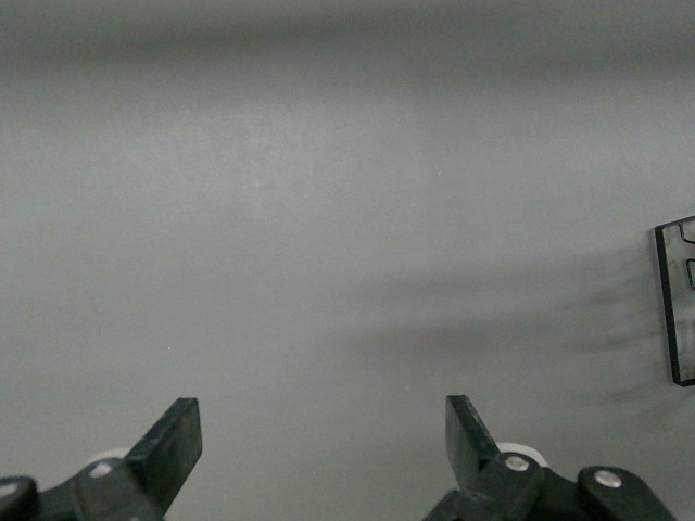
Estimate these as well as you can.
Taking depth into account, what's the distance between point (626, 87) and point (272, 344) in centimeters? Measured in 3D, the distance from point (626, 87) to point (272, 344) is 55.8 cm.
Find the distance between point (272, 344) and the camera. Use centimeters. The estimated depth of point (272, 344) from the camera is 56.8 cm.
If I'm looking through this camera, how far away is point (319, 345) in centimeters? The z-distance from the camera to point (319, 345) is 56.9 cm.
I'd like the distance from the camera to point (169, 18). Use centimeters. Point (169, 18) has a depth from the camera of 50.5 cm.
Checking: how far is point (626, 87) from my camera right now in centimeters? Along the camera's viewing axis, point (626, 87) is 51.8 cm out.
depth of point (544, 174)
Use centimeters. The distance between the lens and point (544, 174) is 53.4 cm.
